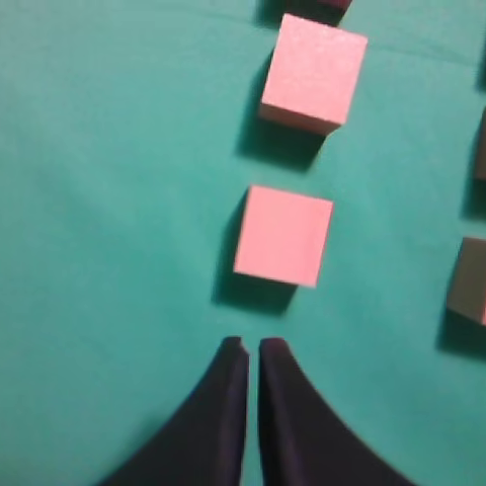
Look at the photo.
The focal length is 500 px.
Query: Hey, how wide's the cube @ 282,240, in metres?
Result: about 0.030 meters
